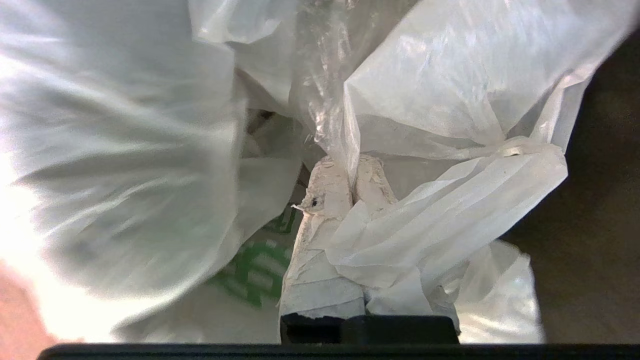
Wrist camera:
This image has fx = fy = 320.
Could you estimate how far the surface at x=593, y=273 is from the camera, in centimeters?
about 35.8cm
